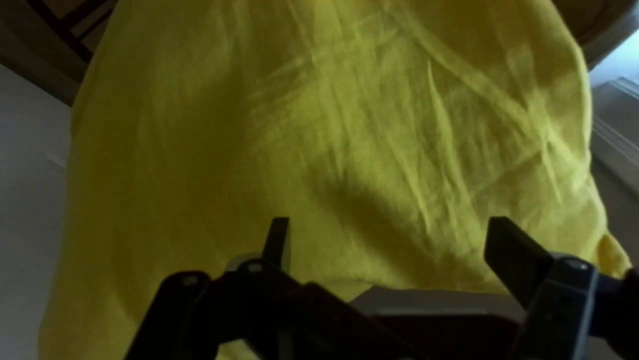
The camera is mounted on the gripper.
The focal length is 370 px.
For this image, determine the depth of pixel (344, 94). about 18.0 cm
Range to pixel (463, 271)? about 18.7 cm
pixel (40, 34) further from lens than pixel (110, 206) yes
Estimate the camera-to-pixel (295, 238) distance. about 18.8 cm
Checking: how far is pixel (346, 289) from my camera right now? about 20.6 cm
